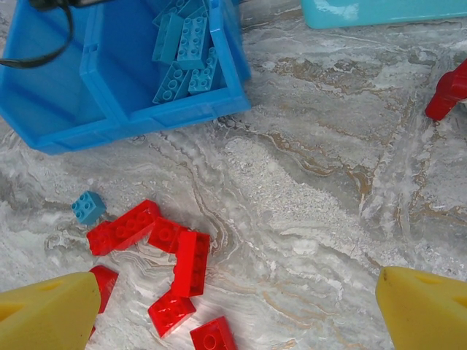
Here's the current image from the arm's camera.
Query: From the camera's view, is it untrue that the small blue brick @ x=88, y=208 is not to the left of the light blue brick @ x=195, y=41?
Result: yes
Query: If a tracker's offset is estimated x minus true x (rightward positive), and it put the estimate on the light blue brick @ x=195, y=41 when the truth was the small blue brick @ x=88, y=208, is the offset positive or negative?
Result: positive
Query: After applying np.flipud to the image, which would appear higher, the light blue brick @ x=195, y=41 or the red lego @ x=193, y=243?
Result: the red lego
Query: If the gripper slid straight sideways into the red lego @ x=193, y=243, which side of the red lego @ x=193, y=243, as the camera sees it, would not take the hit, right or left?
Result: left
